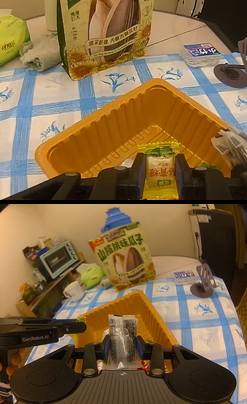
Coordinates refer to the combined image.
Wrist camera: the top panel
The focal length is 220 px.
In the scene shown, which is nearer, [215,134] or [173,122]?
[215,134]

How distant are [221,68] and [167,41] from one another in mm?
162

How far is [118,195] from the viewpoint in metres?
0.092

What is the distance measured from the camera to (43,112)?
373 mm

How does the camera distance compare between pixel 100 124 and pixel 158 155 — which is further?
pixel 100 124

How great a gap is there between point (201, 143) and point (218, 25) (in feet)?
2.400

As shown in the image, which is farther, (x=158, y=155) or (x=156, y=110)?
(x=156, y=110)

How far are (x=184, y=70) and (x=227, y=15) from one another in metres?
0.544

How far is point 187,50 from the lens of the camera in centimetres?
47.3

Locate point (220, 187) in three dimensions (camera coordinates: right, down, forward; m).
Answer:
(0.037, 0.035, 0.076)

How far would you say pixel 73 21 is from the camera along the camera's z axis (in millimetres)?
342

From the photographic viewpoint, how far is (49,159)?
236 millimetres

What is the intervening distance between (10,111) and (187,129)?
0.307m

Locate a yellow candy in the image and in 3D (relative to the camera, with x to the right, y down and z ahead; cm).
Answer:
(161, 172), at (2.4, 4.7, 13.7)

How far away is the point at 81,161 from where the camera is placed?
282mm

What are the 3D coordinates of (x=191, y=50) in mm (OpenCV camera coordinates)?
(148, -112, 473)

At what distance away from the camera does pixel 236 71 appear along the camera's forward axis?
46.7 cm

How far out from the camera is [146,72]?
18.11 inches

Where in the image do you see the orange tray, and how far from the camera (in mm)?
[107,124], 293 mm
